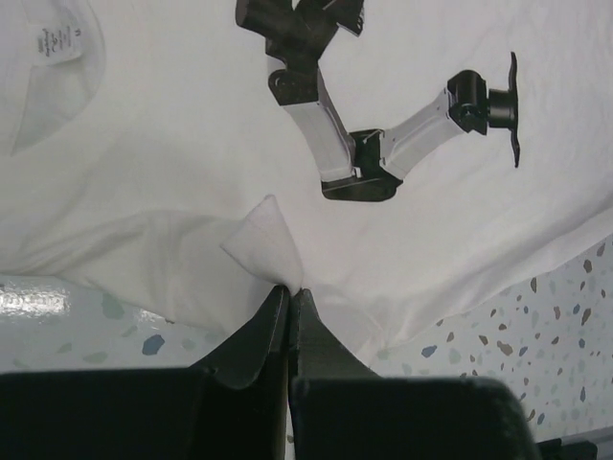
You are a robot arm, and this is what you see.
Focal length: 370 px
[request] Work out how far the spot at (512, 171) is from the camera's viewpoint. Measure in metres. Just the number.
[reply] 0.401
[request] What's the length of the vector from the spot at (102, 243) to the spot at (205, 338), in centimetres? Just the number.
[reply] 9.7
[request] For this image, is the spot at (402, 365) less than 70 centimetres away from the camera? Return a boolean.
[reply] True
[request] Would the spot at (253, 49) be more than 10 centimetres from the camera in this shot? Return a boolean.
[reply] True
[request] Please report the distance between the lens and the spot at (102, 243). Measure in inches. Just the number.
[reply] 9.4
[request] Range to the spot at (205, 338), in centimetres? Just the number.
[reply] 27.2
